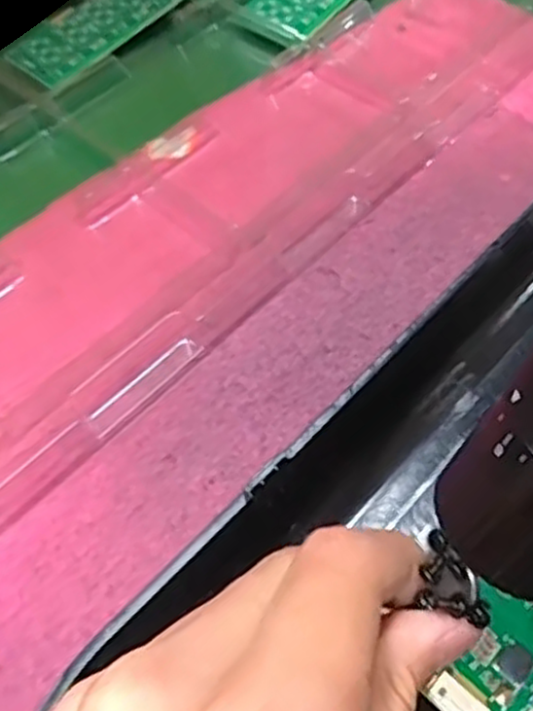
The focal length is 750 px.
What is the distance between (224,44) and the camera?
0.406m

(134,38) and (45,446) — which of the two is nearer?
(45,446)

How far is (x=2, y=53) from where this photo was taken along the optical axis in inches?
15.73

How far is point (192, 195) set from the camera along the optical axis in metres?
0.334

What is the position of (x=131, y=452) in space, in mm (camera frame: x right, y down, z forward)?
(-47, 34, 269)

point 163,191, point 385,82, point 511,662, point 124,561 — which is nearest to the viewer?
point 511,662

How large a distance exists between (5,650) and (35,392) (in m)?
0.089

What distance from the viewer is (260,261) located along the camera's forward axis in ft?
1.021

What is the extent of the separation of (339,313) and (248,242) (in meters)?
0.051

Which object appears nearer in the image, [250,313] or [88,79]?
[250,313]

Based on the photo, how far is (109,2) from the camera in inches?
16.22

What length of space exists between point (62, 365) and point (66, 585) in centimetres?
8.2

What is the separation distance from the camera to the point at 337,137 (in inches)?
13.89

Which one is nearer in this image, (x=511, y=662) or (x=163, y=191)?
(x=511, y=662)

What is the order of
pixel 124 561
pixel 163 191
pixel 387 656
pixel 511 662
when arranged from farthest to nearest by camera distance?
pixel 163 191 > pixel 124 561 > pixel 511 662 > pixel 387 656

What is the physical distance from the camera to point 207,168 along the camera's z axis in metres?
0.345

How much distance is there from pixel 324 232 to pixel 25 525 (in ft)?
0.535

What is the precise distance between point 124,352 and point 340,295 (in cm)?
8.9

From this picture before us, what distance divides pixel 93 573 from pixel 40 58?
0.281 meters

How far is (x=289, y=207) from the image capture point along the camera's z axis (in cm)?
32.8

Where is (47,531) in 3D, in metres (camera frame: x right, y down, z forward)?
(-0.072, 0.058, 0.255)

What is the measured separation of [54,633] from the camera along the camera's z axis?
238 millimetres

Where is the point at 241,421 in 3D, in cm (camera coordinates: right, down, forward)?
(-0.9, 2.4, 27.3)
